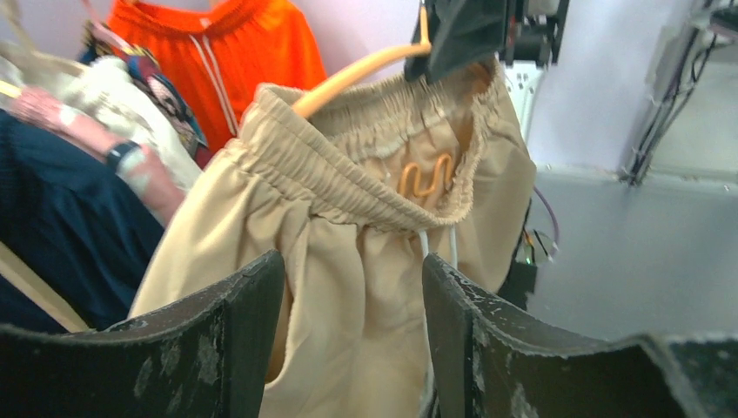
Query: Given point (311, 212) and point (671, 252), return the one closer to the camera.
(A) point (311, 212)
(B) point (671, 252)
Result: A
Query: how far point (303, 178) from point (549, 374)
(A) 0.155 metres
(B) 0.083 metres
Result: A
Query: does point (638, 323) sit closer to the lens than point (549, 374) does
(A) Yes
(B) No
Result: B
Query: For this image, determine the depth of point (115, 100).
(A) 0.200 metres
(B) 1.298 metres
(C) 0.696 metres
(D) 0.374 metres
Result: D
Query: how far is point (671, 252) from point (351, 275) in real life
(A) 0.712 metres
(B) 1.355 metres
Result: A
